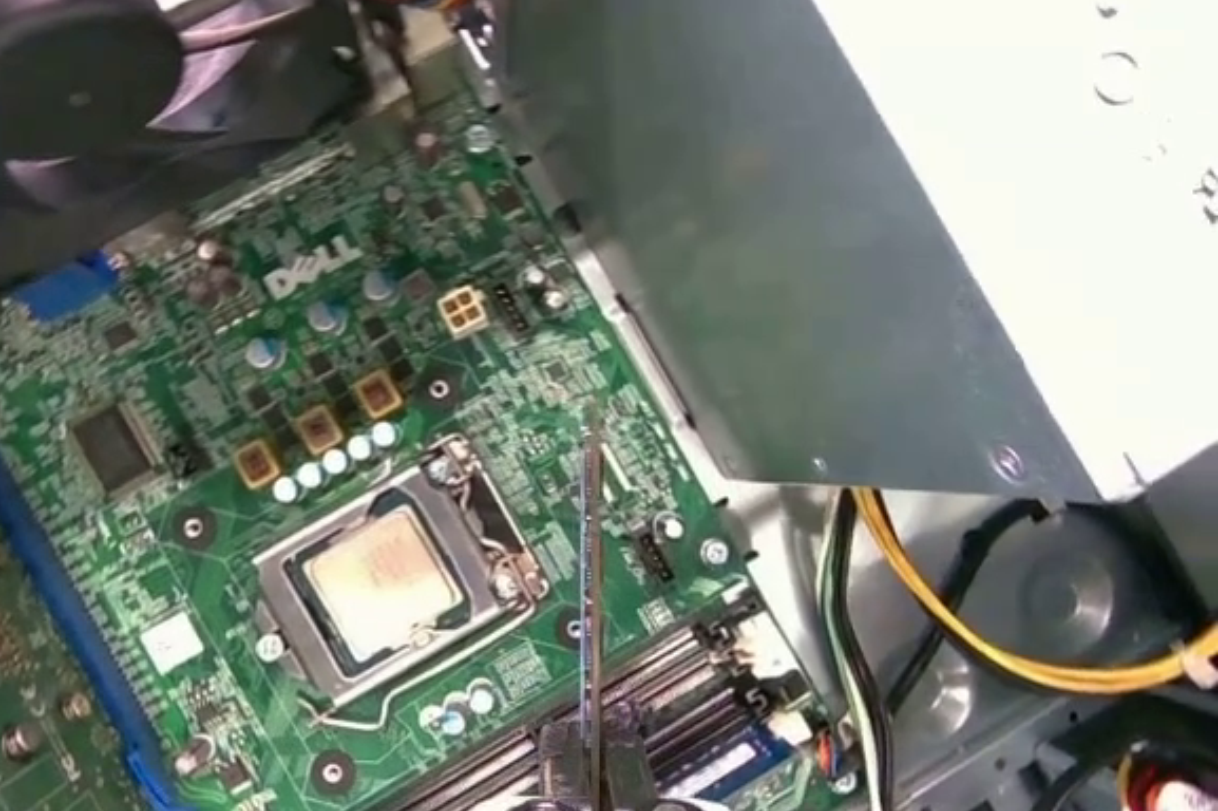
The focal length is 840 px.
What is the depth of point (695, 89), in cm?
13.2
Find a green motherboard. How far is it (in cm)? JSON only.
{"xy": [292, 459], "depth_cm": 22.6}
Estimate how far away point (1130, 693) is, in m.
0.237
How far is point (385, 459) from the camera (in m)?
0.227
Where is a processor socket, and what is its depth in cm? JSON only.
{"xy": [400, 575], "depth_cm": 22.1}
